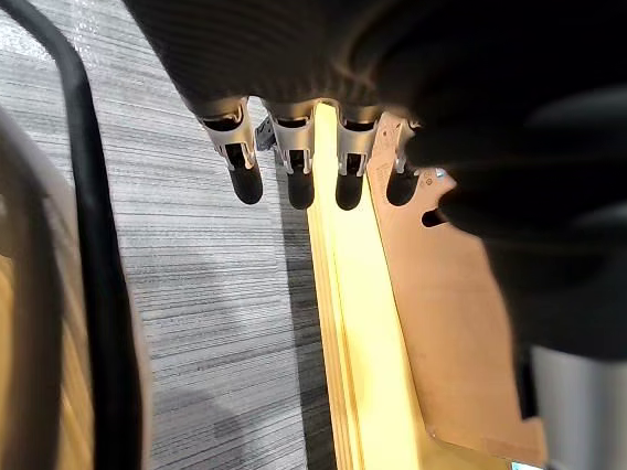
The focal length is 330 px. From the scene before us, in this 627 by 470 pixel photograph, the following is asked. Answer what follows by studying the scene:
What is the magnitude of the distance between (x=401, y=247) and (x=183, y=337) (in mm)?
414

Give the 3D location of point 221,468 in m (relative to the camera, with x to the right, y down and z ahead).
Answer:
(-0.160, 0.406, 0.561)

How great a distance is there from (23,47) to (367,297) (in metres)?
0.674

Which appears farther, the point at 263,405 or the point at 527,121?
the point at 263,405

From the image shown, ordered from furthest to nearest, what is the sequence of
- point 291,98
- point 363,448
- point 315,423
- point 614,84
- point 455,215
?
1. point 315,423
2. point 363,448
3. point 291,98
4. point 455,215
5. point 614,84

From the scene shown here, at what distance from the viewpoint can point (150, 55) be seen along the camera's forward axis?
2.161 ft

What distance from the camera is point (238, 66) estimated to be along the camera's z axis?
0.253 ft

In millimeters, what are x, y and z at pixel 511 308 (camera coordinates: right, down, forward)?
(37, 14, 61)

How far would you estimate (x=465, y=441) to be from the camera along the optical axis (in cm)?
53.4

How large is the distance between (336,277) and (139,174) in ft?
1.259

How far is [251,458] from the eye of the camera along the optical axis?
23.39 inches

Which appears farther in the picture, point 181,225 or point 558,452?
point 181,225

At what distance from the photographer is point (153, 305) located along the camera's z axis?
0.559 metres

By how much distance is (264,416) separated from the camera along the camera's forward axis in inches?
24.64

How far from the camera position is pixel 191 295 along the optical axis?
598 millimetres

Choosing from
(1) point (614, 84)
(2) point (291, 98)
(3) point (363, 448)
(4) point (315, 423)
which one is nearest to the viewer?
(1) point (614, 84)

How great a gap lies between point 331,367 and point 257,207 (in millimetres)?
360

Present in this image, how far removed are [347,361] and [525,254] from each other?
52.6 cm

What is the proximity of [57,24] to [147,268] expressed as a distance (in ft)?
1.388

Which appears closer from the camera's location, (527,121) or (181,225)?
(527,121)

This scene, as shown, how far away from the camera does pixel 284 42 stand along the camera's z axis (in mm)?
69

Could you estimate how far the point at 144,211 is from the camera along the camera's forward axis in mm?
585

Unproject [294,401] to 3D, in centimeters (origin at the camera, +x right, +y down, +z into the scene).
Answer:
(-3.9, 34.3, 66.9)
